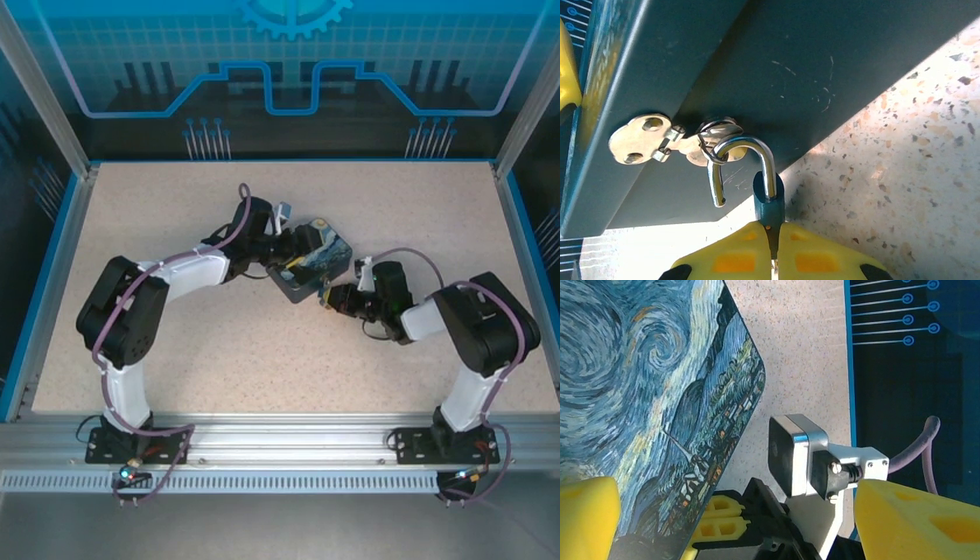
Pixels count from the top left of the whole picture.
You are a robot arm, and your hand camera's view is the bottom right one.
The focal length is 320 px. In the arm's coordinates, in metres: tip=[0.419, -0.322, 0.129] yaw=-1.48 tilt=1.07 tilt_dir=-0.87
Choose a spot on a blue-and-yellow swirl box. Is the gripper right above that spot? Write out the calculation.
Blue-and-yellow swirl box: at (591, 346)
Going straight down, the gripper lands at: (644, 475)
Gap right in the image ≈ -0.023 m
Gap up in the image ≈ 0.044 m
Image right, in the arm's axes = (cos(yaw), sin(yaw)) = (cos(-1.48), sin(-1.48)) = (0.091, -0.996)
Image up, in the arm's axes = (-sin(yaw), cos(yaw)) = (0.996, 0.091)
Move = gap right * image right + gap up * image up = -0.023 * (0.091, -0.996) + 0.044 * (0.996, 0.091) = (0.042, 0.027) m
Target = tip + move = (0.419, -0.322) + (0.042, 0.027) = (0.461, -0.295) m
Length of the move = sqrt(0.042^2 + 0.027^2) = 0.050 m
Lined up (within 0.02 m)? 0.050 >= 0.02, so no
